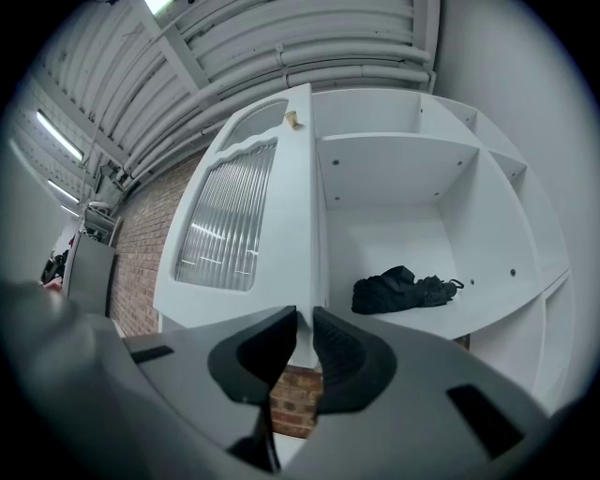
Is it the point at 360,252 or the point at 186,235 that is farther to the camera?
the point at 360,252

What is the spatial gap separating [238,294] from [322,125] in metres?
0.584

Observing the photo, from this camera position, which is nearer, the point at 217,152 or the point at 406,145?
the point at 406,145

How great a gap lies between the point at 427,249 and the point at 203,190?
581 millimetres

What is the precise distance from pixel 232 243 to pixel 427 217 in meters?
0.524

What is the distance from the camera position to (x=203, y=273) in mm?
176

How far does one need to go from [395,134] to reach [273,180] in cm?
24.7

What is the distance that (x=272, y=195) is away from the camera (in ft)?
0.540

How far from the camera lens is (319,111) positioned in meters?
0.397

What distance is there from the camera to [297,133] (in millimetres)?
202

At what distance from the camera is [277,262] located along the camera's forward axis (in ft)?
0.453

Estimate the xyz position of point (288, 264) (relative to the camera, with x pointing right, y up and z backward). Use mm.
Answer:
(-15, -27, -134)

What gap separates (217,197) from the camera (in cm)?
22.4

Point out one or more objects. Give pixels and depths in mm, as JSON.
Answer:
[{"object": "cabinet door", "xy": [245, 234], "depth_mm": 180}, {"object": "small knob", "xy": [292, 118], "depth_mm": 198}]

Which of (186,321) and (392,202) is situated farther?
(392,202)

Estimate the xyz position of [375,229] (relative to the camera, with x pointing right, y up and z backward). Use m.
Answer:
(0.211, 0.022, -0.389)

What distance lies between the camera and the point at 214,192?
23.2cm

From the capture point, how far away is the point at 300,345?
0.354 ft
